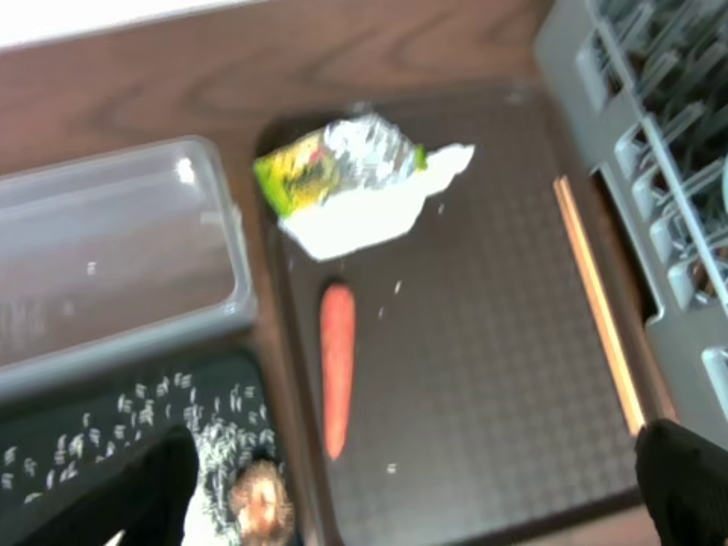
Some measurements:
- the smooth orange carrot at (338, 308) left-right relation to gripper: left
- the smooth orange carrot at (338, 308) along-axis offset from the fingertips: 27.6 cm
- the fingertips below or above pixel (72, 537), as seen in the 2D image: above
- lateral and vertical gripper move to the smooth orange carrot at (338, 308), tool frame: 6.4 cm to the left, then 13.0 cm down
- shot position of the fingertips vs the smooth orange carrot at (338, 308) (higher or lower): lower
